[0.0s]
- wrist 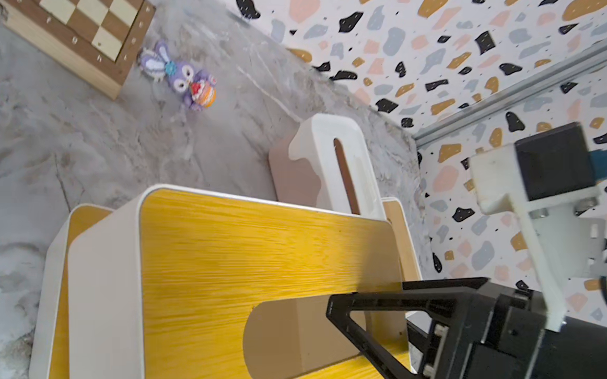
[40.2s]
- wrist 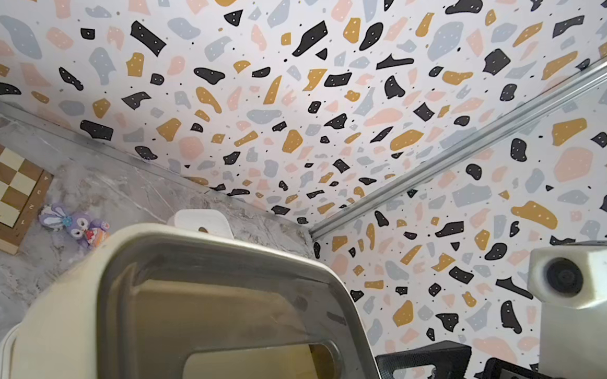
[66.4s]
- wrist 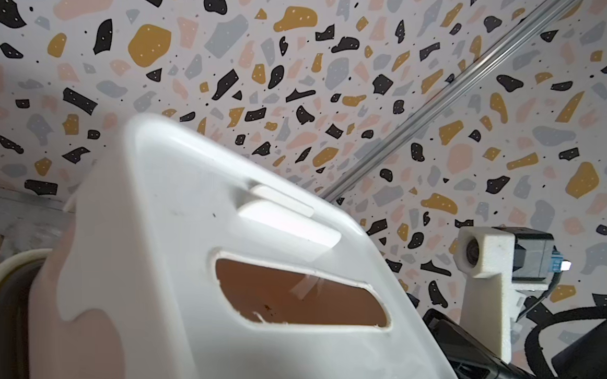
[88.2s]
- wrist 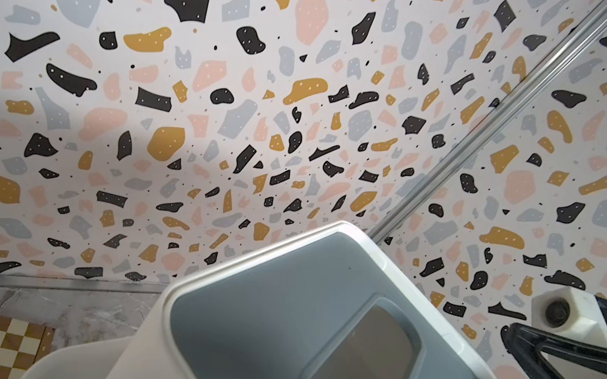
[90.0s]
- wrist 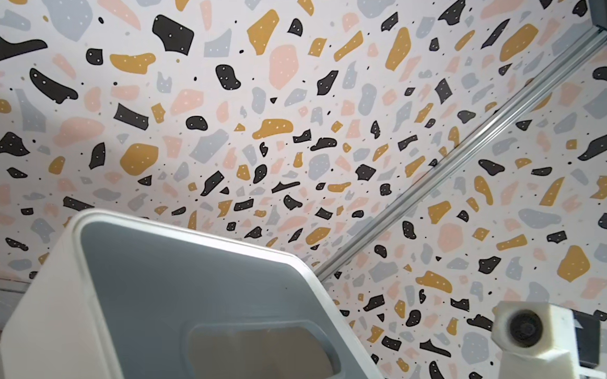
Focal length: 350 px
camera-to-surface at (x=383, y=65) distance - 66.8 centimeters
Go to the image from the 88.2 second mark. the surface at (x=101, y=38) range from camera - 40.9 centimeters
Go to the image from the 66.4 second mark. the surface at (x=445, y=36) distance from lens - 80.8 centimeters
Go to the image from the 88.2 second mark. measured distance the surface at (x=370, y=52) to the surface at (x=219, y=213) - 36.5 centimeters
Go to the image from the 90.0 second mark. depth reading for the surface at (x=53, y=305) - 9.5 centimeters
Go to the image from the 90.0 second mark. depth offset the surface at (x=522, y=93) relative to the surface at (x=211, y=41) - 38.0 centimeters
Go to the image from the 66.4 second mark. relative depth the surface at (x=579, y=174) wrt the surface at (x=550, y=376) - 49.8 centimeters
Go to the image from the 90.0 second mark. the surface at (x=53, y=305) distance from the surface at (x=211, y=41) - 46.1 centimeters
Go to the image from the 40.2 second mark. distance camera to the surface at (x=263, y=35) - 55.3 centimeters
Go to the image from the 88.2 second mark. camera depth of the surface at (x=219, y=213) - 69.5 centimeters
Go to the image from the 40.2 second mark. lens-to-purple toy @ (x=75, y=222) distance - 44.0 centimeters
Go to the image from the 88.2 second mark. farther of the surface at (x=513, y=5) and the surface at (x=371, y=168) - the surface at (x=371, y=168)
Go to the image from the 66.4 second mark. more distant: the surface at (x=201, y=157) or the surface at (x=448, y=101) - the surface at (x=448, y=101)
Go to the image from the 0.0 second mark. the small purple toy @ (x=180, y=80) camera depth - 41.9 centimeters
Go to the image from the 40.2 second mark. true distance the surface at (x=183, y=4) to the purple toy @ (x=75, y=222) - 31.5 centimeters
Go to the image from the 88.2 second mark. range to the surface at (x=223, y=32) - 48.4 centimeters
